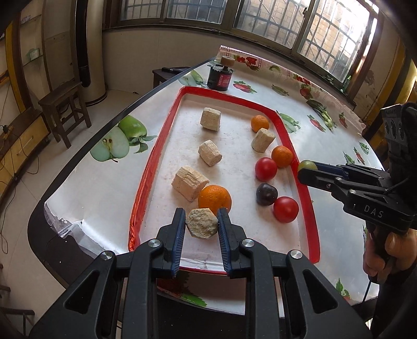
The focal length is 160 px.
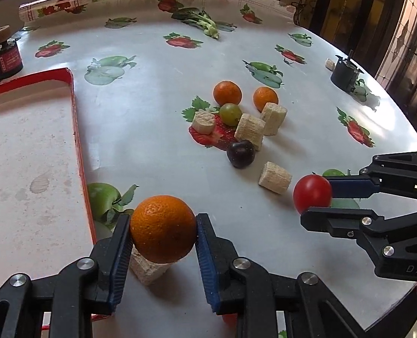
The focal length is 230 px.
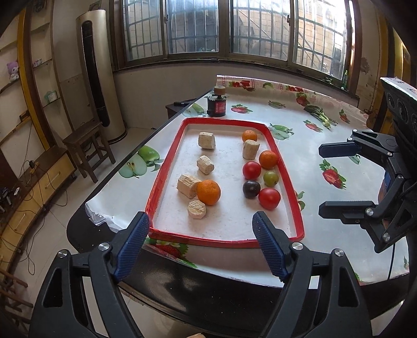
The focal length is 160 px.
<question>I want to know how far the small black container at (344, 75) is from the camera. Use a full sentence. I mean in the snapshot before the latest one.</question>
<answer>The photo places the small black container at (344, 75) at a depth of 16.2 inches.</answer>
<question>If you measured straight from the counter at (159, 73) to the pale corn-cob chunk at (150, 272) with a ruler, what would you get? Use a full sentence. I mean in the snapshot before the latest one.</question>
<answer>The 3D distance between the counter at (159, 73) and the pale corn-cob chunk at (150, 272) comes to 11.1 inches.</answer>
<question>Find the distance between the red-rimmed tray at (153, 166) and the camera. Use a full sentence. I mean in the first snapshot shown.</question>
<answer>The distance from the camera to the red-rimmed tray at (153, 166) is 6.8 inches.</answer>
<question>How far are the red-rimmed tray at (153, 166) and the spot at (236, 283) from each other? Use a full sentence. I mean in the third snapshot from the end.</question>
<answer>As the crow flies, the red-rimmed tray at (153, 166) to the spot at (236, 283) is 6.0 inches.</answer>
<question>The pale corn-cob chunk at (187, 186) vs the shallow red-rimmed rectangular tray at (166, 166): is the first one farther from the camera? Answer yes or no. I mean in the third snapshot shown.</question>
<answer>No</answer>
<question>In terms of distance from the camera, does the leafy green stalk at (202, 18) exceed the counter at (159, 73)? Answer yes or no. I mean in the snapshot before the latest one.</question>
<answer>Yes</answer>
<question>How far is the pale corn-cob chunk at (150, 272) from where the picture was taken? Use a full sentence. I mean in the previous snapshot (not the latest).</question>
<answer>Seen from the camera, the pale corn-cob chunk at (150, 272) lies at a depth of 5.3 inches.</answer>
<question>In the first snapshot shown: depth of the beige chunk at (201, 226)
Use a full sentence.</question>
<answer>The camera is separated from the beige chunk at (201, 226) by 4.3 inches.</answer>
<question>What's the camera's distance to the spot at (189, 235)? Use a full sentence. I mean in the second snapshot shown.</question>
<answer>The camera sees the spot at (189, 235) at a depth of 4.3 inches.</answer>
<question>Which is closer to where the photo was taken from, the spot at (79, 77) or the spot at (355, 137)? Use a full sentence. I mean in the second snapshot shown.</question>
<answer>Depth-wise, of the spot at (79, 77) and the spot at (355, 137), the nearer is the spot at (79, 77).</answer>
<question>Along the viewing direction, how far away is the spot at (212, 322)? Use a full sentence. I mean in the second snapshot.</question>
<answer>Along the camera's viewing axis, the spot at (212, 322) is 5.5 inches out.</answer>
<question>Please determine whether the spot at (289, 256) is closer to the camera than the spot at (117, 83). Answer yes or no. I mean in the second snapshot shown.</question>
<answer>Yes</answer>
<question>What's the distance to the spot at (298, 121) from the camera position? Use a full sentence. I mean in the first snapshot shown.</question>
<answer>The spot at (298, 121) has a depth from the camera of 14.8 inches.</answer>
